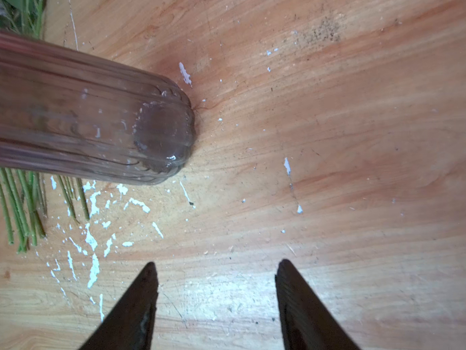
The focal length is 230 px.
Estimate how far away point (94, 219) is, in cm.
28.6
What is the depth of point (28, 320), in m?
0.326
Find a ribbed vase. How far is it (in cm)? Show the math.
Location: (43, 110)
Edge pixels: (34, 170), (52, 44)
Apparent span = sqrt((52 - 34)^2 + (170 - 44)^2) = 127 px
Physical span: about 7.1 cm
Depth = focal length * physical span / apparent span = 230 * 7.1 / 127 = 12.9 cm
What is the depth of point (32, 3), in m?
0.384
